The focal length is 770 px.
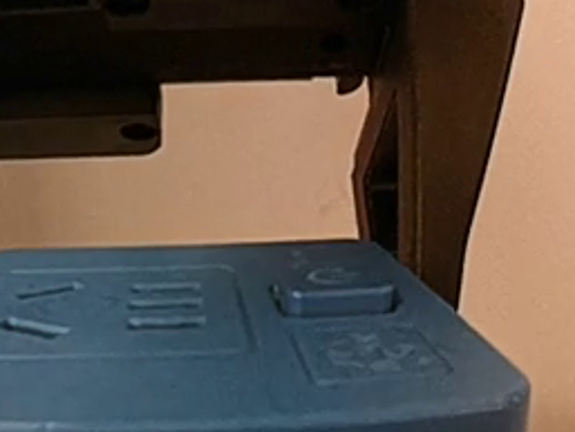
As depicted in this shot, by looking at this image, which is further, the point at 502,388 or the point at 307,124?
the point at 307,124

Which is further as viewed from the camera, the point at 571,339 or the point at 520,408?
the point at 571,339

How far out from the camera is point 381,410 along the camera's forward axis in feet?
0.193

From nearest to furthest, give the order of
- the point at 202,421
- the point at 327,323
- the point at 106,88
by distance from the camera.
the point at 202,421
the point at 327,323
the point at 106,88

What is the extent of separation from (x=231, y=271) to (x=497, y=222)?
2.049ft

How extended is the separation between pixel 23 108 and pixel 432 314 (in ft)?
0.359

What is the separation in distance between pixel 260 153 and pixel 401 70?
51.8 cm

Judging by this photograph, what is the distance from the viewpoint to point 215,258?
0.328 feet

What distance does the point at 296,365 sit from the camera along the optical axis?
0.067 metres

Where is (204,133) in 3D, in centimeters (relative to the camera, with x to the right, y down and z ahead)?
(-6.8, -6.8, 62.6)

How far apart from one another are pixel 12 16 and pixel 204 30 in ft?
0.122

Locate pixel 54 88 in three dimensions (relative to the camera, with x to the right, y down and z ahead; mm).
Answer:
(-49, -27, 155)

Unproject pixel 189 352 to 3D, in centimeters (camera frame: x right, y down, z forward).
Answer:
(-0.9, 1.3, 6.9)

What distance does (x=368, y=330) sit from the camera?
0.075 meters

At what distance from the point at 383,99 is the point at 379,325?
75 millimetres

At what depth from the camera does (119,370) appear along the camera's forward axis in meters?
0.065

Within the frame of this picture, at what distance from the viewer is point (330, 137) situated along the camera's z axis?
634mm

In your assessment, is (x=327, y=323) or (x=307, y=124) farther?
(x=307, y=124)

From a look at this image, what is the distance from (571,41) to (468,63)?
535mm

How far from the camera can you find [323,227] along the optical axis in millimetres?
680

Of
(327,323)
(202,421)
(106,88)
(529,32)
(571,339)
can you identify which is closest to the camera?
(202,421)

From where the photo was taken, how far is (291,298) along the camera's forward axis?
0.081m

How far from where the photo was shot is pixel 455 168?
117mm
